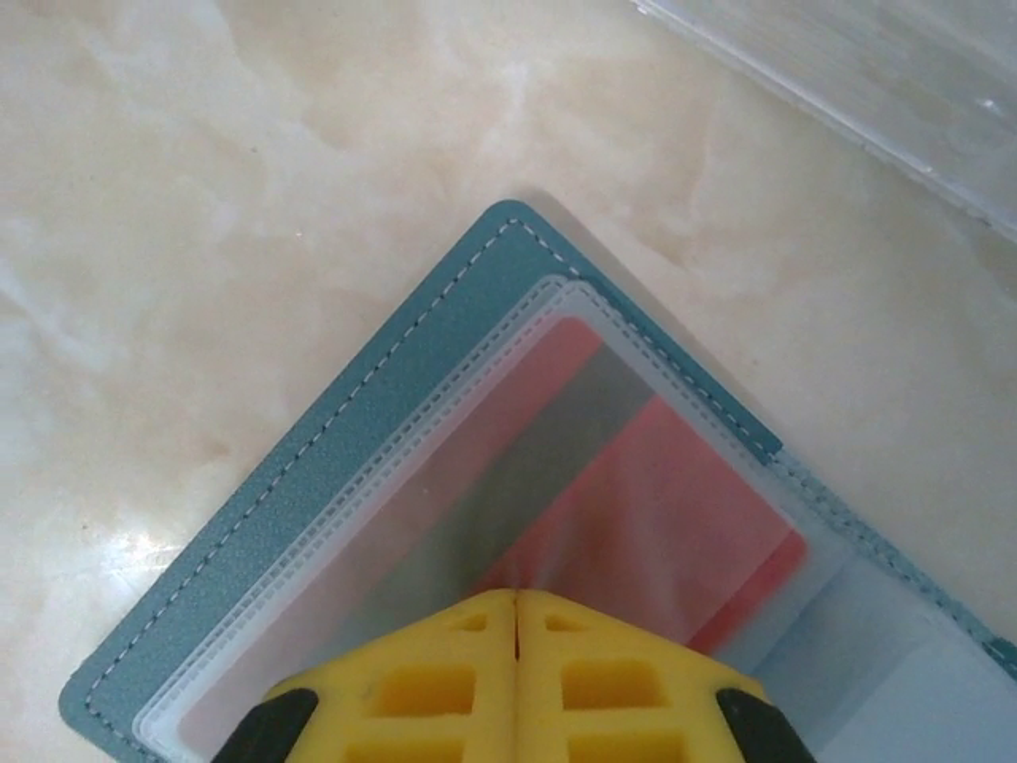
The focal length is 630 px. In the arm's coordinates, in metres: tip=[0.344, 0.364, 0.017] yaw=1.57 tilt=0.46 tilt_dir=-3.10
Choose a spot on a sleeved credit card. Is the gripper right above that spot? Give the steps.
Sleeved credit card: at (668, 495)
Going straight down, the gripper lands at: (513, 608)
Gap right in the image ≈ 0.024 m
Gap up in the image ≈ 0.018 m
Image right, in the arm's axes = (cos(yaw), sin(yaw)) = (cos(1.57), sin(1.57)) = (0.001, 1.000)
Image up, in the arm's axes = (-sin(yaw), cos(yaw)) = (-1.000, 0.001)
Move = gap right · image right + gap up · image up = 0.024 · (0.001, 1.000) + 0.018 · (-1.000, 0.001) = (-0.018, 0.024) m
Target = tip + move = (0.344, 0.364) + (-0.018, 0.024) = (0.326, 0.388) m
Distance to move = √((-0.018)² + 0.024²) = 0.030 m
Lined up (within 0.02 m)? 0.030 ≥ 0.02, so no
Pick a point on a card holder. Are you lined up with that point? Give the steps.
Card holder: at (320, 479)
Going straight down, the gripper lands at: (513, 608)
Gap right in the image ≈ -0.031 m
Gap up in the image ≈ 0.021 m
Image right, in the arm's axes = (cos(yaw), sin(yaw)) = (cos(1.57), sin(1.57)) = (0.001, 1.000)
Image up, in the arm's axes = (-sin(yaw), cos(yaw)) = (-1.000, 0.001)
Move = gap right · image right + gap up · image up = -0.031 · (0.001, 1.000) + 0.021 · (-1.000, 0.001) = (-0.021, -0.031) m
Target = tip + move = (0.344, 0.364) + (-0.021, -0.031) = (0.323, 0.333) m
Distance to move = √((-0.021)² + (-0.031)²) = 0.037 m
Lined up (within 0.02 m)? 0.037 ≥ 0.02, so no
